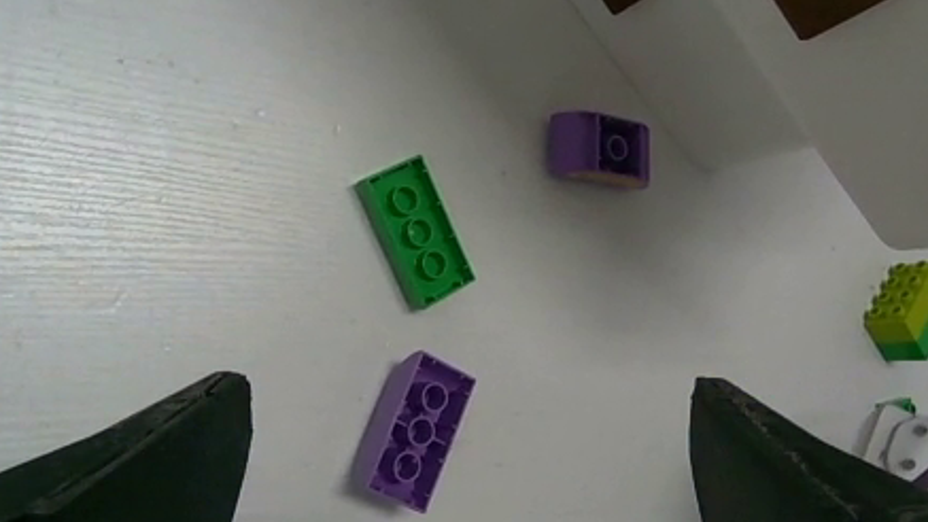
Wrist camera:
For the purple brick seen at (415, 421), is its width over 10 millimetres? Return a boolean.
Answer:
true
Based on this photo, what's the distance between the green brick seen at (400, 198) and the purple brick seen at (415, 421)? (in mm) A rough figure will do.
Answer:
100
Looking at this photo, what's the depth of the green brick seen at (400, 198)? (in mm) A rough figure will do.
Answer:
377
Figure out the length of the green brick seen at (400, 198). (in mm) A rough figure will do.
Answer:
64
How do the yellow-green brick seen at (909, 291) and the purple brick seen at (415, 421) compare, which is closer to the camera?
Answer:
purple brick
